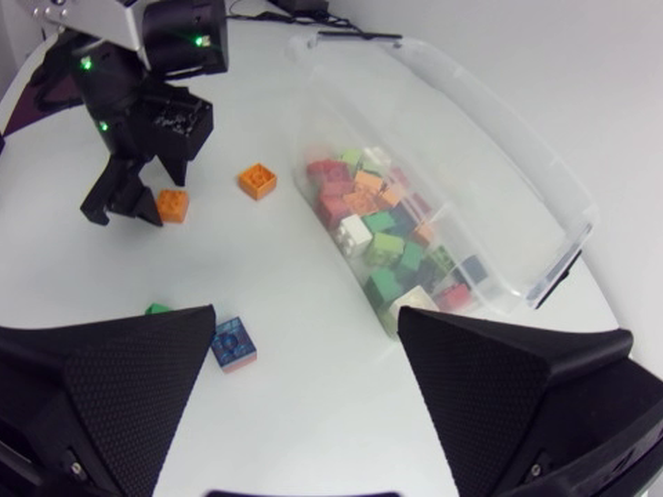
Input: Checking: how far is the spot at x=282, y=142 from my camera right now?
Output: 41.7cm
Input: Tell me the distance between the camera and the spot at x=437, y=383.
Output: 8.4cm
Input: The spot at x=217, y=187 is how far from the spot at x=348, y=272?
Output: 18.4cm
Input: Say the depth of the spot at x=409, y=297.
Output: 24.1cm
Input: How far away from the viewer does the spot at x=491, y=264 sit?
Output: 14.1cm
Input: In terms of depth, which comes first from the camera: the spot at x=573, y=267 or the spot at x=217, y=187?
Output: the spot at x=217, y=187
Input: Can you tell how far the spot at x=348, y=272 is from the camera?
Output: 32.9cm
